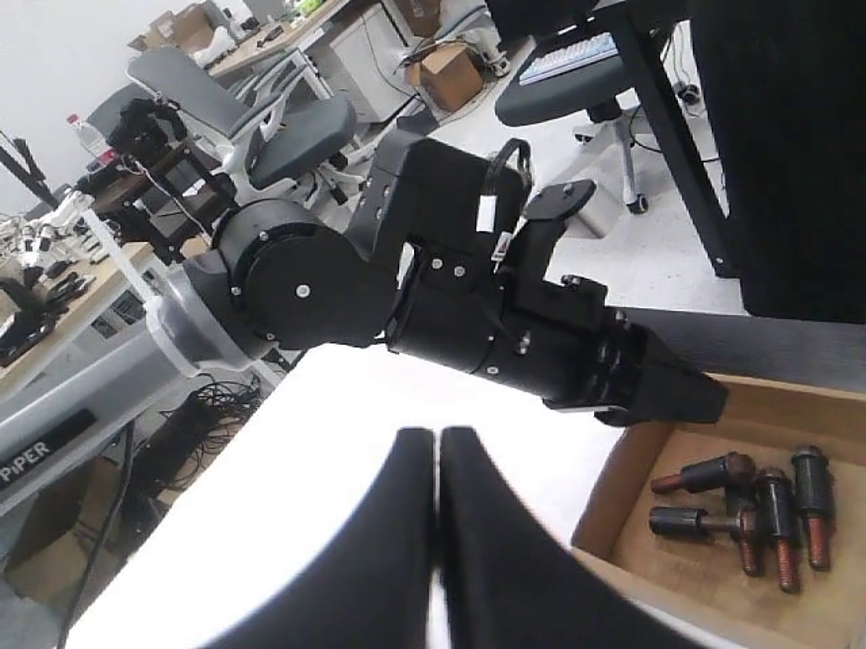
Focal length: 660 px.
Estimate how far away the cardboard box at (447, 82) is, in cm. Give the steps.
Real size ≈ 30.8 cm
Edge pixels: (430, 53), (462, 106)
Size in the image = √((462 - 430)² + (106 - 53)²) = 62 px
Depth = focal length × real size / size in the image = 660 × 30.8 / 62 = 327.9 cm
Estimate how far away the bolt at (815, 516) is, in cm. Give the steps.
Real size ≈ 7.4 cm
Edge pixels: (808, 445), (822, 570)
Size in the image = √((822 - 808)² + (570 - 445)²) = 126 px
Depth = focal length × real size / size in the image = 660 × 7.4 / 126 = 38.8 cm
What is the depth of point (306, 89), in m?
3.497
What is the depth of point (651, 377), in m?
0.348
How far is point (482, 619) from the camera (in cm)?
6.4
